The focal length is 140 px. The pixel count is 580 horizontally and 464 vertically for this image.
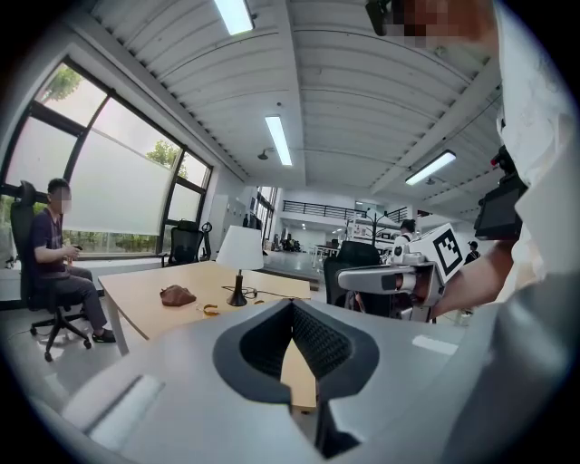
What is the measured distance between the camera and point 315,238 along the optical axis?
15.417 feet

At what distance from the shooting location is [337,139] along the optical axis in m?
2.002

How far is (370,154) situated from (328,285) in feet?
8.308

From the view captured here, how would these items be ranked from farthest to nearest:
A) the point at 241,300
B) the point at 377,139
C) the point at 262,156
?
the point at 262,156 > the point at 377,139 > the point at 241,300

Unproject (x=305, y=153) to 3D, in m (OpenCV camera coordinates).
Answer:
(0.345, -1.599, 2.599)

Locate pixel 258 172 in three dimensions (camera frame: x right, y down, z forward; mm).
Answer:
(-913, -1740, 3859)

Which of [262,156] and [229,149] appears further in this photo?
[229,149]

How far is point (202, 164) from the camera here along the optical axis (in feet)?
9.006

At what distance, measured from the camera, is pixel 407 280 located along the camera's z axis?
0.474ft

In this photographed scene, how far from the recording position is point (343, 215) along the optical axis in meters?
4.426

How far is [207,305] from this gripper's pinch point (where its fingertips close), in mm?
544

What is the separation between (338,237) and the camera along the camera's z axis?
4596 millimetres

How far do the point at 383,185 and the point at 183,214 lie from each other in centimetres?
456.9

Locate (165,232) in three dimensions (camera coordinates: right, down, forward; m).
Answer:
(-2.319, 0.036, 2.039)

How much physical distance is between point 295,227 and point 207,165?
3.319m

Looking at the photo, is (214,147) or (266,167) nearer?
(214,147)

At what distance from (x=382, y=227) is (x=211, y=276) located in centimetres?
374.8

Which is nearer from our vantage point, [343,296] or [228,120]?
[343,296]

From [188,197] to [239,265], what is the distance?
2940 millimetres

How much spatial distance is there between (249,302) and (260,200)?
4.034 metres

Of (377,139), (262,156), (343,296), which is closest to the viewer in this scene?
(343,296)

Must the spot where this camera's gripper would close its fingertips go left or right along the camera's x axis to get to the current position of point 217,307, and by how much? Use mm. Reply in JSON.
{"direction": "left", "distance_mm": 300}

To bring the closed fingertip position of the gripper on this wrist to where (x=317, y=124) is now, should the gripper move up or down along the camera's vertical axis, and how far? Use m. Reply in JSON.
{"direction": "up", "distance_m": 1.690}

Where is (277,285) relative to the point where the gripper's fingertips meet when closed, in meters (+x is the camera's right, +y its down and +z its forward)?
(-0.090, 0.343, 0.821)

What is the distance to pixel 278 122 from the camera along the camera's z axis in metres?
1.469

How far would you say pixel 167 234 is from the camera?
6.842 ft

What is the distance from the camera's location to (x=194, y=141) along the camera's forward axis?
2008mm
